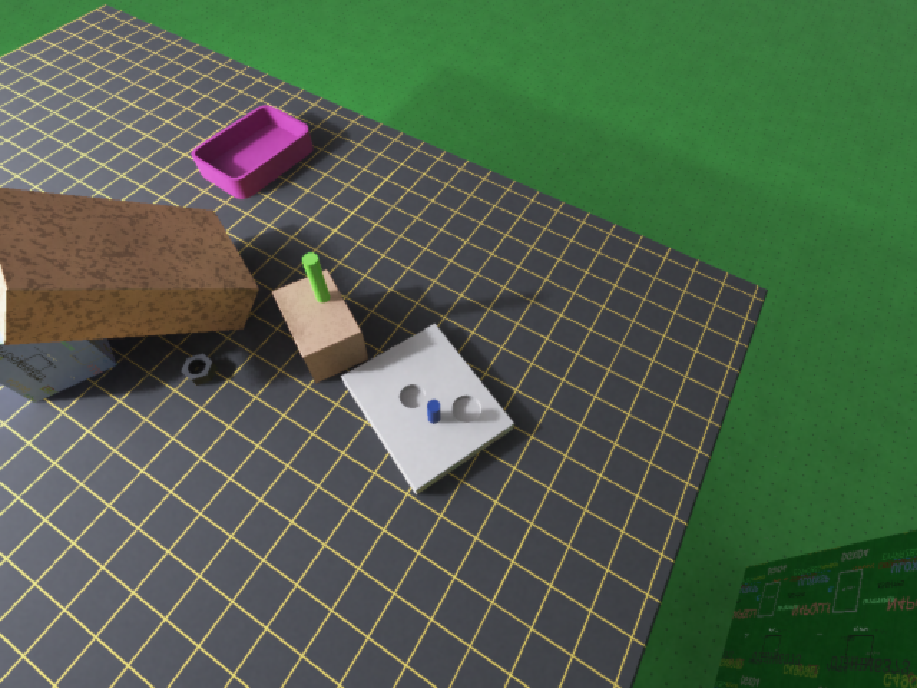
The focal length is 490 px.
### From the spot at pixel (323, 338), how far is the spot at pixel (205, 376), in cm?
9.6

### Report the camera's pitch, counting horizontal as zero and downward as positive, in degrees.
59

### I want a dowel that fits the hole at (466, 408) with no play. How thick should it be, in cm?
2.1

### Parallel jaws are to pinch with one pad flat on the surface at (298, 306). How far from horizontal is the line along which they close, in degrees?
90

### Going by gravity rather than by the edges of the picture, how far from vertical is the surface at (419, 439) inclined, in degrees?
90

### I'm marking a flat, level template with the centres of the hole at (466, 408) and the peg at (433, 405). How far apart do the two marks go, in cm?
2.4

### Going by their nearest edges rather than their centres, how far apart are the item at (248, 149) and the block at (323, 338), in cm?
14.8

